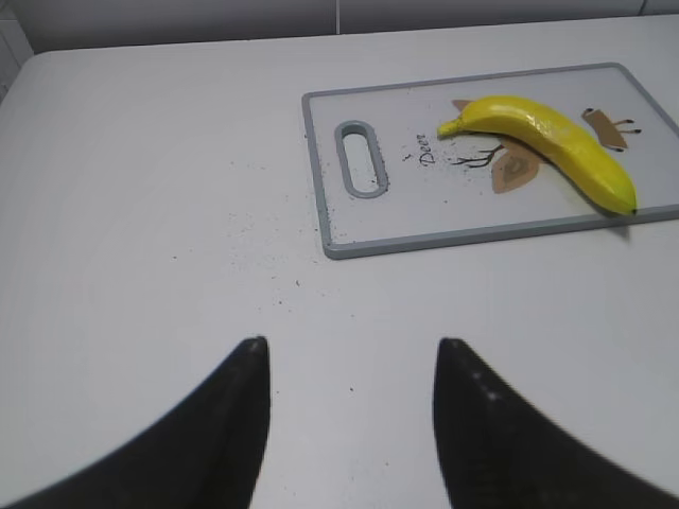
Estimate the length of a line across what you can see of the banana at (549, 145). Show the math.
Physical size ≈ 16.1 cm
Endpoints: (464, 109), (631, 181)
Size in pixels = sqrt((631 - 464)^2 + (181 - 109)^2) = 182 px
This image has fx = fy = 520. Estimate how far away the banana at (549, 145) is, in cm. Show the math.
Distance from the camera = focal length * physical size / size in pixels = 520 * 16.1 / 182 = 46.0 cm
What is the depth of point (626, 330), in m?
0.38
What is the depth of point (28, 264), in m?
0.43
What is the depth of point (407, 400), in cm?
34.8
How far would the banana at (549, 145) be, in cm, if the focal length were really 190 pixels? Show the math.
Distance from the camera = focal length * physical size / size in pixels = 190 * 16.1 / 182 = 16.8 cm
